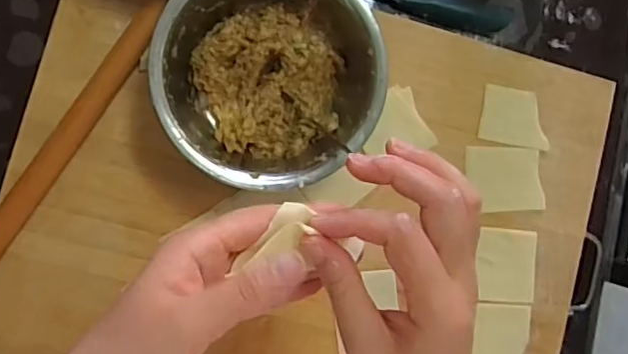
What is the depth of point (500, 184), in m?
0.59
